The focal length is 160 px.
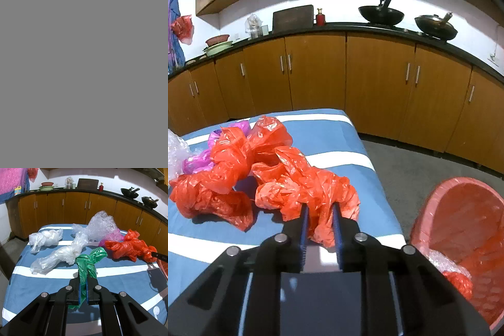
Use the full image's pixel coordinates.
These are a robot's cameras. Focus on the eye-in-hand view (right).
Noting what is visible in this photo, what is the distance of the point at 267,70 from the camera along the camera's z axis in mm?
867

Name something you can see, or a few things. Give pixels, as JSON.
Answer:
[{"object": "red bin", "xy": [477, 232]}]

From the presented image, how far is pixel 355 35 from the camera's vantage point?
2.053 ft

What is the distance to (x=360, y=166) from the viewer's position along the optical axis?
0.717ft

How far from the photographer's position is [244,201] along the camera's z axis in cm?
14.3

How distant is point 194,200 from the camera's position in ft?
0.379

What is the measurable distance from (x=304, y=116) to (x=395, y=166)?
775mm

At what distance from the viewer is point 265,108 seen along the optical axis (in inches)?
43.30

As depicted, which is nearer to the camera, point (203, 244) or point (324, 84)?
point (203, 244)

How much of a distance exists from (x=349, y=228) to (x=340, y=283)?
7.6 centimetres

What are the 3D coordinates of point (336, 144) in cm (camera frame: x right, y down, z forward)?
(0.1, -3.7, 25.0)

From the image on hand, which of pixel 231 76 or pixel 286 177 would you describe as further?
pixel 231 76

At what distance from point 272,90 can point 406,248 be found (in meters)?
1.188

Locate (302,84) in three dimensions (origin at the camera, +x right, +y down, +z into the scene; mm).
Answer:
(-209, -542, 906)

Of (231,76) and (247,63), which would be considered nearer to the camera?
(247,63)

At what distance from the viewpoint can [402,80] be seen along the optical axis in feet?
2.424

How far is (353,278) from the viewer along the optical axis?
0.394 ft

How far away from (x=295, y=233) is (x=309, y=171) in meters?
0.062
